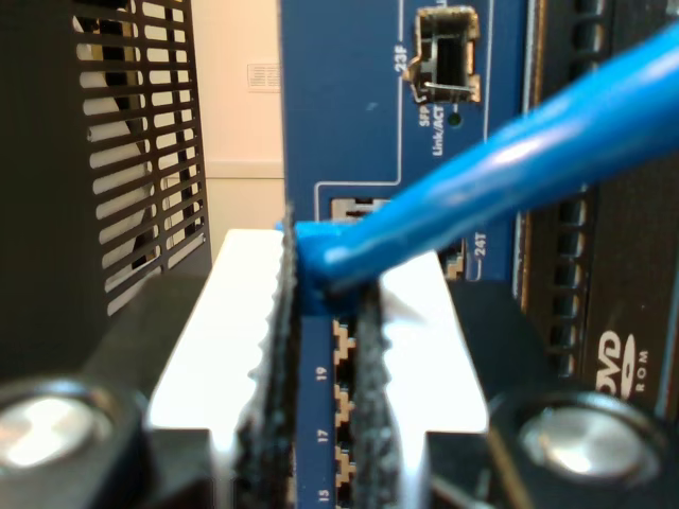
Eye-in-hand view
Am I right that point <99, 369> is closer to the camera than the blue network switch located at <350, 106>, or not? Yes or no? Yes
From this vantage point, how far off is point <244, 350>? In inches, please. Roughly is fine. 3 inches
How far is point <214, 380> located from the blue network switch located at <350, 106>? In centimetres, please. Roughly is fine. 7 centimetres
